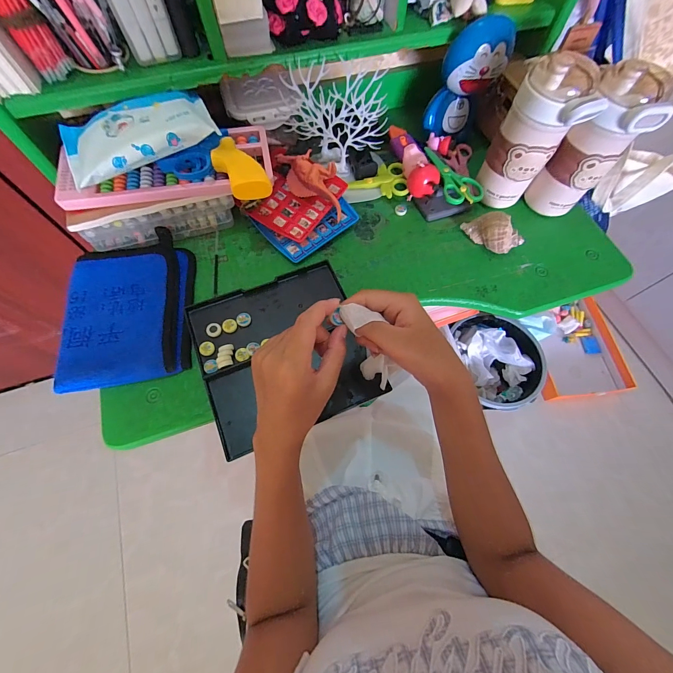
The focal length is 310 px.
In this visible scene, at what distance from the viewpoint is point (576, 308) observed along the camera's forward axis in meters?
1.14

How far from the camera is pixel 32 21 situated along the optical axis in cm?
31.1

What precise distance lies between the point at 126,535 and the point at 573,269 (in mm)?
1230

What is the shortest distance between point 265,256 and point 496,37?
42.5cm

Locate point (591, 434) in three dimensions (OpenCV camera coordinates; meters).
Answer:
(0.818, 0.313, 0.995)

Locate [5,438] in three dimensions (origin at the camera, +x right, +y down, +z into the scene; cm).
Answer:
(-103.2, 31.9, 96.7)

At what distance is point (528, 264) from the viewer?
1.488 ft

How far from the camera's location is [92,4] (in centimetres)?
32.2

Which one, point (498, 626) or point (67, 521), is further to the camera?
point (67, 521)

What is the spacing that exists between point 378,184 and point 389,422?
375mm

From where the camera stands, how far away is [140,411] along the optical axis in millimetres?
362

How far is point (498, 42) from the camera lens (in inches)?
16.27

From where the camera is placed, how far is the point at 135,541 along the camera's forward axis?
87.4 cm

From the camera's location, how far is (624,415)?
101.0 cm

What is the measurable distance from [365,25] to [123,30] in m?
0.29

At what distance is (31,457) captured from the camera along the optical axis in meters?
0.95

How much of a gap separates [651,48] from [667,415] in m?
1.03

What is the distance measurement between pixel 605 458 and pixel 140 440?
1.26 meters

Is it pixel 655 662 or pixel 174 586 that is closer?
pixel 655 662

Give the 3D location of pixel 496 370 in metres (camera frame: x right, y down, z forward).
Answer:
(0.430, 0.091, 0.836)

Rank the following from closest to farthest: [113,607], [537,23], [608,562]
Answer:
[537,23] → [113,607] → [608,562]

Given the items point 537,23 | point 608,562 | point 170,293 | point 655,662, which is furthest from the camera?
point 608,562

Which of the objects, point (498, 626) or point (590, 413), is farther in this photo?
point (590, 413)
